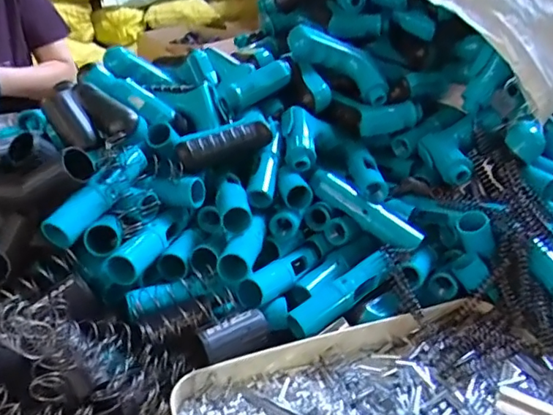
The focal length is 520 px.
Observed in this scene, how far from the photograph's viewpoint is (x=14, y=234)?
0.473 metres

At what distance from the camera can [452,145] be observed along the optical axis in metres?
0.596

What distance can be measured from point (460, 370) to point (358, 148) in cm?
28.5

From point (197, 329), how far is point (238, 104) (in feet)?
0.932

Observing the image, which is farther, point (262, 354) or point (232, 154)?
point (232, 154)

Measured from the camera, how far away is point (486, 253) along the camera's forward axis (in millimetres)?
515

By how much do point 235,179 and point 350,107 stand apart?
17.6 cm

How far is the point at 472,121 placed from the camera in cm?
62.7

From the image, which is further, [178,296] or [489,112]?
[489,112]

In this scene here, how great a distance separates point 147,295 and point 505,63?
1.617 feet

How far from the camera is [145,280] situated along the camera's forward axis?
488mm

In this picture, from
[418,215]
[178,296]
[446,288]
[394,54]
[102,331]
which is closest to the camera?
[102,331]

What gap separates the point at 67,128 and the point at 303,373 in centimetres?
32.3

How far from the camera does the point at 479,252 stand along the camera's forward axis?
516 millimetres

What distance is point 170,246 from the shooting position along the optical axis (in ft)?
1.633

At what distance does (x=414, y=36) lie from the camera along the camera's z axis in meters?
0.760

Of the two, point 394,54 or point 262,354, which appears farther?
point 394,54

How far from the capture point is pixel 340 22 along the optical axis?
0.773m

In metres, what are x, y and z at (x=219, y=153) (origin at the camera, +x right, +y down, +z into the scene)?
(-0.060, -0.056, 0.541)

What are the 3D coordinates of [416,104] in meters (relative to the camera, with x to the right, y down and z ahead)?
(0.178, -0.130, 0.659)

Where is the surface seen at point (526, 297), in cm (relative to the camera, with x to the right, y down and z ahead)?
(23.5, 8.5, 48.9)

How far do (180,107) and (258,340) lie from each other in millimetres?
294

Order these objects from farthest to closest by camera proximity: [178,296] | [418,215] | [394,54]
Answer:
1. [394,54]
2. [418,215]
3. [178,296]
